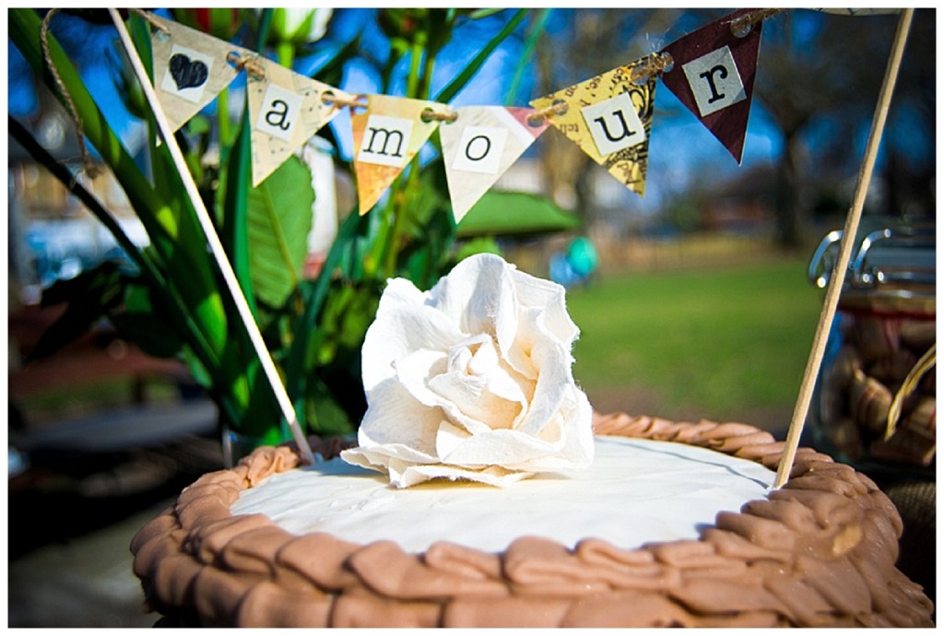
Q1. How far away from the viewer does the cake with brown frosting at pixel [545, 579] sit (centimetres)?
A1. 35.3

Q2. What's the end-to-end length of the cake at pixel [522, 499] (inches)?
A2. 8.8

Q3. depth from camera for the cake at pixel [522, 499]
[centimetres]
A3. 40.4

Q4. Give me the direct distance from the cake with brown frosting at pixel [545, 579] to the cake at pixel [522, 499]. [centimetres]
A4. 5.3

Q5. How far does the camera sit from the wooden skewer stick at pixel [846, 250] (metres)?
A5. 0.419

